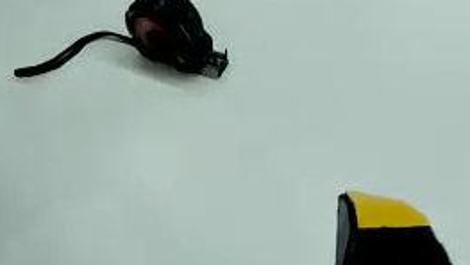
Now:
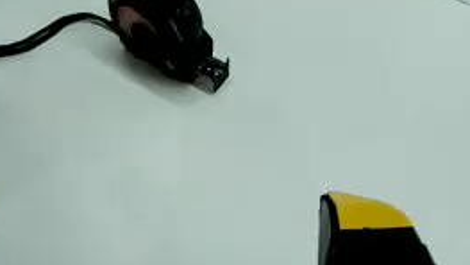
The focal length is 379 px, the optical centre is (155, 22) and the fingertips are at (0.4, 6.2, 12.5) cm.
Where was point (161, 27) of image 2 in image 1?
[172, 31]
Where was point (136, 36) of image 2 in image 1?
[151, 42]
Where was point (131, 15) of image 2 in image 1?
[146, 24]
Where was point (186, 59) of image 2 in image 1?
[193, 53]
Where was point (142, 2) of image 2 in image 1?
[154, 13]
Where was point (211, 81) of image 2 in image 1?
[215, 69]
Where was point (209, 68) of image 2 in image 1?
[212, 59]
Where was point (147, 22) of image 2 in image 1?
[160, 28]
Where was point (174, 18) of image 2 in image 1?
[182, 22]
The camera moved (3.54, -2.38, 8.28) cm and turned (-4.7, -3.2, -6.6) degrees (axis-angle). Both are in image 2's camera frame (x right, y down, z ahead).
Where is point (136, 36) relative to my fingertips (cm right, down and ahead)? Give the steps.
Match in image 1: (151, 42)
Lens distortion: small
Without the rotation = (151, 42) rotated by (4.7, 3.2, 6.6) degrees = (172, 12)
Disparity in x = 172 − 136 = 36 px
Pixels from centre = 172 − 155 = 17 px
Depth = (focal length × move right − pixels from centre × move ahead) / disparity = (379 × 3.54 − 17 × 8.28) / 36 = (1341.66 − 140.76) / 36 = 1200.9 / 36 = 33.4 cm
Right of the camera = (x − centre x) × depth / focal length = (136 − 155) × 33.4 / 379 = -1.7 cm
Down from the camera = (y − centre y) × depth / focal length = (36 − 22) × 33.4 / 379 = 1.2 cm
Offset = (right, down, depth) − fingertips = (-1.7, 1.2, 33.4) − (0.4, 6.2, 12.5) = (-2.1, -5.0, 20.9) cm
Between the fingers? no
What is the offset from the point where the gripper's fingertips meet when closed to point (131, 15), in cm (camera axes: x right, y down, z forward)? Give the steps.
Match in image 1: (146, 24)
Lens distortion: small
Without the rotation = (146, 24) rotated by (4.7, 3.2, 6.6) degrees = (169, -7)
Disparity in x = 169 − 131 = 38 px
Pixels from centre = 169 − 155 = 14 px
Depth = (focal length × move right − pixels from centre × move ahead) / disparity = (379 × 3.54 − 14 × 8.28) / 38 = (1341.66 − 115.92) / 38 = 1225.74 / 38 = 32.3 cm
Right of the camera = (x − centre x) × depth / focal length = (131 − 155) × 32.3 / 379 = -2.0 cm
Down from the camera = (y − centre y) × depth / focal length = (15 − 22) × 32.3 / 379 = -0.6 cm
Offset = (right, down, depth) − fingertips = (-2.0, -0.6, 32.3) − (0.4, 6.2, 12.5) = (-2.4, -6.8, 19.8) cm
Between the fingers? no
